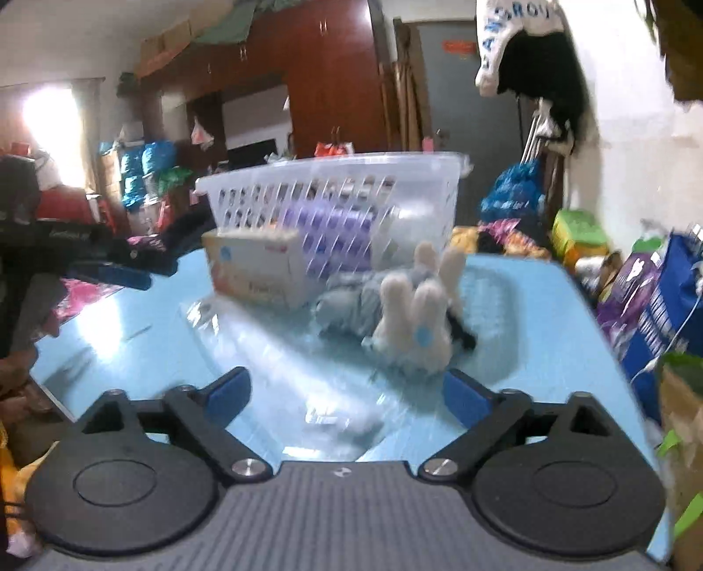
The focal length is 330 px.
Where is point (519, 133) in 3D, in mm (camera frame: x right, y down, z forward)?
(1353, -1271, 2117)

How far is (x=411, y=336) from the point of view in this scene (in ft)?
0.654

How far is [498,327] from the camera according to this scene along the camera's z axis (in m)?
0.242

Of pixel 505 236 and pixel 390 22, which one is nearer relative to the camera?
pixel 505 236

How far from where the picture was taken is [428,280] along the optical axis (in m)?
0.218

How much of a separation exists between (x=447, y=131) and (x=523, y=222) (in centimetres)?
152.4

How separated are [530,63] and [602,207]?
1.968ft

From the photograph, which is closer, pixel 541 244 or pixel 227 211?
pixel 227 211

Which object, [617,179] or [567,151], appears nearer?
[617,179]

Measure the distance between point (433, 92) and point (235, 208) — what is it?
2497mm

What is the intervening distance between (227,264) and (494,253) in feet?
3.208

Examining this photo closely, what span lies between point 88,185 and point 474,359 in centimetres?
379.9

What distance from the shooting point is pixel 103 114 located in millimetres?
2434

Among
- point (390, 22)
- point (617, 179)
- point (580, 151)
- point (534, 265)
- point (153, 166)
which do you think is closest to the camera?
point (534, 265)

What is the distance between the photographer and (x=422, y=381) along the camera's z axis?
0.641ft

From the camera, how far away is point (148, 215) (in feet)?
8.582

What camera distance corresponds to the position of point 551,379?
180 mm

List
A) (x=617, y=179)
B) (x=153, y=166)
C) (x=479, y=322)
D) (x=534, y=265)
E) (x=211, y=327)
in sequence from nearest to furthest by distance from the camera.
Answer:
(x=479, y=322)
(x=211, y=327)
(x=534, y=265)
(x=617, y=179)
(x=153, y=166)

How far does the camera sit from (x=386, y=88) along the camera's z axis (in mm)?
2109

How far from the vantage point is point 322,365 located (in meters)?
0.220

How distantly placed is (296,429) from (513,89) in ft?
4.364

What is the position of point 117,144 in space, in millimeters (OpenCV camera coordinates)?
(-2384, -1543, 2486)

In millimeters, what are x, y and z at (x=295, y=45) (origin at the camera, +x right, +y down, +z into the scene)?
(-426, -1975, 2019)
